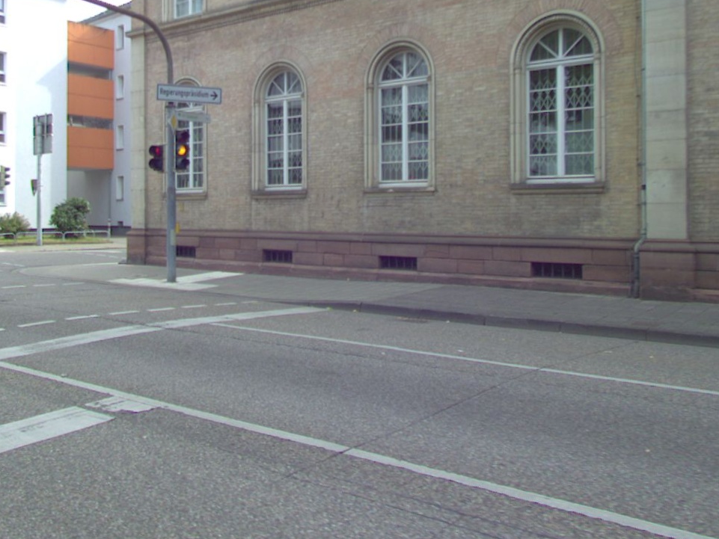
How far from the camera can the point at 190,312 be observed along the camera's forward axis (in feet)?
34.4

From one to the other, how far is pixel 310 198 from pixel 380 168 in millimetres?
1684

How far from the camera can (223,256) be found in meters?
17.2

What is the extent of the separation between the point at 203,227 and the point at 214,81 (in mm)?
3394

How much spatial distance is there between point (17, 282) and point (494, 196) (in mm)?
9780

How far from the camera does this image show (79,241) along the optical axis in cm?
3188

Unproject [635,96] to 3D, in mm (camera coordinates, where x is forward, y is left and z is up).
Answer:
(12245, -4268, 2673)

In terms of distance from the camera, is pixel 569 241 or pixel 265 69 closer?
pixel 569 241

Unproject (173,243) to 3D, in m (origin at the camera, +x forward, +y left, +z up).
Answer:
(18.09, 4.61, 0.60)

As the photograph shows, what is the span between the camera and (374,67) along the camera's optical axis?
1480cm

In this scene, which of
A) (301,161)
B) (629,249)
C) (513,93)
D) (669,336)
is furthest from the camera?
(301,161)

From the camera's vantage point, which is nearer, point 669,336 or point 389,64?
point 669,336

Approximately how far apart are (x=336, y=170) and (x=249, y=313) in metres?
5.67

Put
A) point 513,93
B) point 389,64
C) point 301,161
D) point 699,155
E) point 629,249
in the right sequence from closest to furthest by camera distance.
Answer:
point 699,155, point 629,249, point 513,93, point 389,64, point 301,161

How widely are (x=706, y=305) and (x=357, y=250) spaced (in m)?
6.26

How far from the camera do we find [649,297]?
39.2 feet

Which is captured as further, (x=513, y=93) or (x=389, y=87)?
(x=389, y=87)

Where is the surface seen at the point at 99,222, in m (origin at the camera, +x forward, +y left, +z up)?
(41.21, 14.88, 2.54)

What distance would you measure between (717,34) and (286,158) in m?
8.44

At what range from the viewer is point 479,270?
45.3ft

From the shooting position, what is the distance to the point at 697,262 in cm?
1160

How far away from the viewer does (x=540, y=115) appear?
13.6 meters

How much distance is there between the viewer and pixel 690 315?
10292 millimetres
